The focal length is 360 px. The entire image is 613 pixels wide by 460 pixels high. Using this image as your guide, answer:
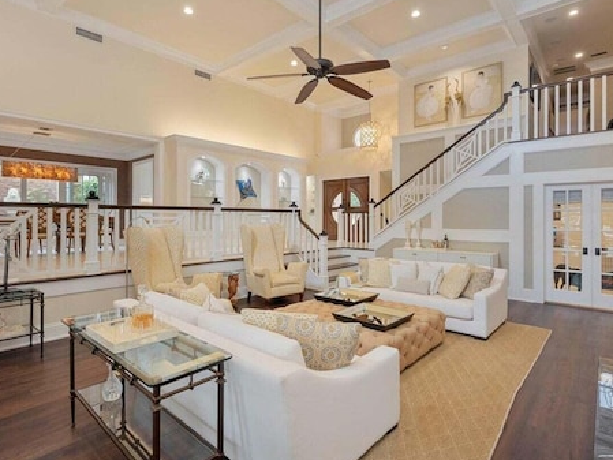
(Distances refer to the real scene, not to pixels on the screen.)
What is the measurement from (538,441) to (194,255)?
469 centimetres

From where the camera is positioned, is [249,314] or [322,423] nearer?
[322,423]

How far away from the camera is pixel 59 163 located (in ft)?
25.7

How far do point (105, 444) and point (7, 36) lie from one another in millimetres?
5867

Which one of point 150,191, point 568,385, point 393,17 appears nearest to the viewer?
point 568,385

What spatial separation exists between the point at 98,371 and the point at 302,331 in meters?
2.22

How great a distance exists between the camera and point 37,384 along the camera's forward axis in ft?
9.86

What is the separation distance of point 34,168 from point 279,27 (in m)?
5.41

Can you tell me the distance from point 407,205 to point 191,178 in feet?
14.8

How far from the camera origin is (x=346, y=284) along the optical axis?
17.2 feet

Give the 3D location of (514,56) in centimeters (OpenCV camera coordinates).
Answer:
(404, -340, 708)

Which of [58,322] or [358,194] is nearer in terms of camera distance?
[58,322]

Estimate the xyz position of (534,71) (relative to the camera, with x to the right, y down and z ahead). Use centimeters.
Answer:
(483, -338, 773)

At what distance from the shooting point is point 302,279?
5919 mm

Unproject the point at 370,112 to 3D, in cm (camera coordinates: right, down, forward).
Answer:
(175, -325, 992)

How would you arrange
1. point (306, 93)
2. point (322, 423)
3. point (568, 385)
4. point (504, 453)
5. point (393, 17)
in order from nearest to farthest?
point (322, 423)
point (504, 453)
point (568, 385)
point (306, 93)
point (393, 17)

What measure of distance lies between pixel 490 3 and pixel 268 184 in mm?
5656

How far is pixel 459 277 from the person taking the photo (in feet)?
14.9

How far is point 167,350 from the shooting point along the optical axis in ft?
6.65

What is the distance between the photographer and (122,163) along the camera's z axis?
870 cm

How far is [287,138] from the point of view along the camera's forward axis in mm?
9594

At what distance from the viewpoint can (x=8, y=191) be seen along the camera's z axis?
7266 mm

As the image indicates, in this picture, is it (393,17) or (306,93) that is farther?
(393,17)
